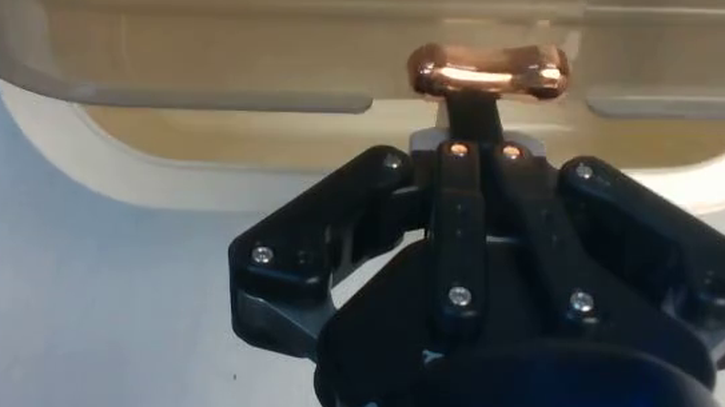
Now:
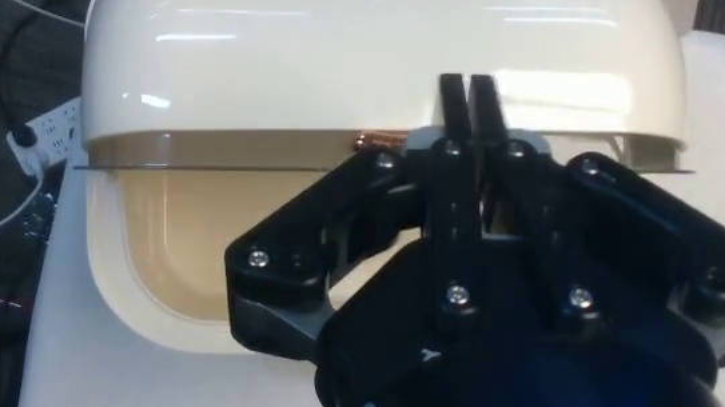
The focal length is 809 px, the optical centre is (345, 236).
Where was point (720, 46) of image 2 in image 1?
out of view
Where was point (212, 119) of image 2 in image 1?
out of view
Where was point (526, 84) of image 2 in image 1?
out of view
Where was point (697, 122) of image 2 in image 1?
out of view
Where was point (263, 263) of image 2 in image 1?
moved
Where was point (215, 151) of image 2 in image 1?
out of view
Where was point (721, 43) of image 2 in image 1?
out of view
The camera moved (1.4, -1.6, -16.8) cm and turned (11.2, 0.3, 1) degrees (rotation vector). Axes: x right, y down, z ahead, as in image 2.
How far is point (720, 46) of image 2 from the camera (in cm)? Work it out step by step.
In image 1: out of view, so can't triangulate
Depth: about 63.4 cm
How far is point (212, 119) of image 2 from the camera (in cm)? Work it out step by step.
In image 1: out of view, so can't triangulate
Depth: about 37.6 cm
